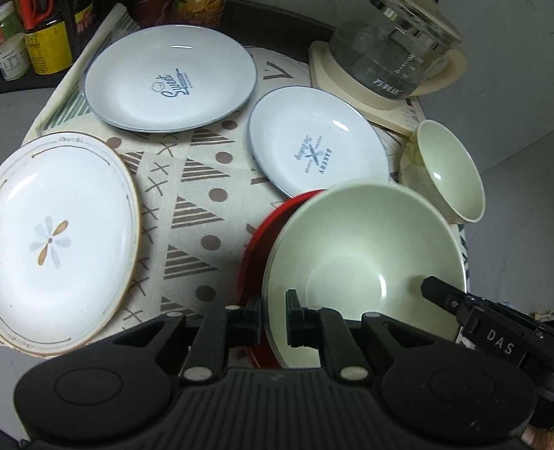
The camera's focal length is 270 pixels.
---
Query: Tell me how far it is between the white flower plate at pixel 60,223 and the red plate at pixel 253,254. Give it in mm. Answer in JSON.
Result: {"estimate_mm": 185}
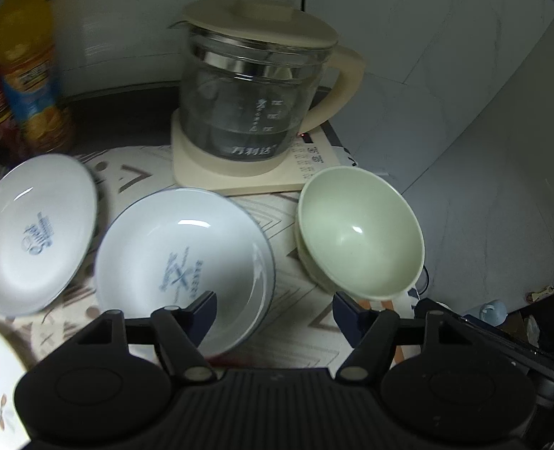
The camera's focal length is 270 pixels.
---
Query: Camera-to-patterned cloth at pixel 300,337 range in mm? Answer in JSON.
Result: {"estimate_mm": 253}
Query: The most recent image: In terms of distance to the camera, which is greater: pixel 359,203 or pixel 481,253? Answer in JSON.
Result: {"estimate": "pixel 481,253"}
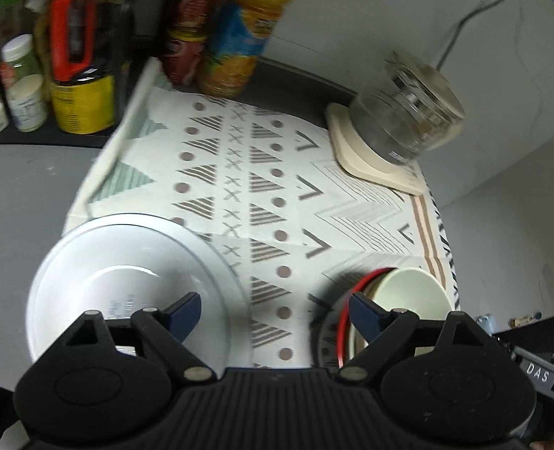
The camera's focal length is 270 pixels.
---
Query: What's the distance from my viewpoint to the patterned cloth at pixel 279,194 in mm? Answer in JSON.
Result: {"estimate_mm": 339}
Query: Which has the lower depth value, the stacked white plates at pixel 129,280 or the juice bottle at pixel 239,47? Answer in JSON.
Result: {"estimate": "stacked white plates"}
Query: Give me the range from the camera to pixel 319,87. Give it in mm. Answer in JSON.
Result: {"estimate_mm": 440}
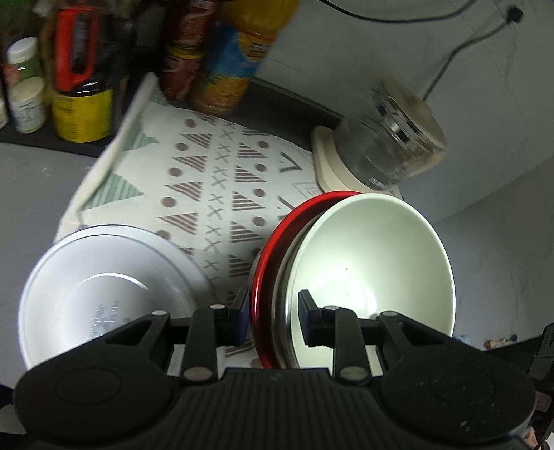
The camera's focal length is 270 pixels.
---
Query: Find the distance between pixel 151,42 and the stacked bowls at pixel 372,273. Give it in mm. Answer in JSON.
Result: {"estimate_mm": 426}
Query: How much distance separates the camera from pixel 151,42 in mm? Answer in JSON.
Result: {"estimate_mm": 299}
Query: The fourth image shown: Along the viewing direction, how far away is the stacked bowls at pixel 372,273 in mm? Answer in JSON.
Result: {"estimate_mm": 219}
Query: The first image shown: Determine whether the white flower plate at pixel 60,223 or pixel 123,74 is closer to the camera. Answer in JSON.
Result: {"estimate": "white flower plate at pixel 60,223"}
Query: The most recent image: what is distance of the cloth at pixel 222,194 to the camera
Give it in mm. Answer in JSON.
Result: {"estimate_mm": 342}
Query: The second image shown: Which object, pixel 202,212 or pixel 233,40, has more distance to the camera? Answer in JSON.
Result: {"estimate": "pixel 202,212"}
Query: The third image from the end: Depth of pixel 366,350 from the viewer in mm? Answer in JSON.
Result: {"estimate_mm": 70}
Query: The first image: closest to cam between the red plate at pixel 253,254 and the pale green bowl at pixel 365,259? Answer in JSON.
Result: {"estimate": "red plate"}
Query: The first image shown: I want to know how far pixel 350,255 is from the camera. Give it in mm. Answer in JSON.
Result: {"estimate_mm": 204}
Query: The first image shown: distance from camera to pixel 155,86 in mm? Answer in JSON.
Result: {"estimate_mm": 264}
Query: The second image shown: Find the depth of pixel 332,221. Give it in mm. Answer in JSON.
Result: {"estimate_mm": 321}
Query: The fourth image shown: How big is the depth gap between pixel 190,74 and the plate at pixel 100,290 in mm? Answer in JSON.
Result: {"estimate_mm": 121}
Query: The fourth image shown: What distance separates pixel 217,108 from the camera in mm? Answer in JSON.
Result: {"estimate_mm": 375}
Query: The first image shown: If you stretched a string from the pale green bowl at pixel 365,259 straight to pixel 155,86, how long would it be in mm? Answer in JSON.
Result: {"estimate_mm": 296}
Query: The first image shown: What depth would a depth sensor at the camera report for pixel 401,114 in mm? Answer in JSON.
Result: {"estimate_mm": 364}
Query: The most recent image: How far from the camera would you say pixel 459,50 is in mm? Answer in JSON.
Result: {"estimate_mm": 328}
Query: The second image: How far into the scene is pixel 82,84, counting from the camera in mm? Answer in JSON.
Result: {"estimate_mm": 270}
